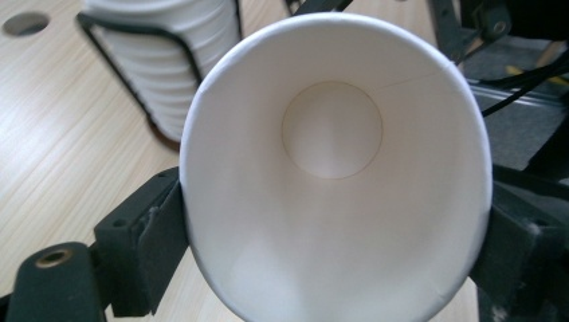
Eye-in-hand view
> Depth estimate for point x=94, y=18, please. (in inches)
I'd say 6.2 inches.
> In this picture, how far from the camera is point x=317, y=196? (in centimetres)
That's 12.4 centimetres.
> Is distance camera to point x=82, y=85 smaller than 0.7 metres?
Yes
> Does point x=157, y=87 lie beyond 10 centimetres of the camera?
Yes
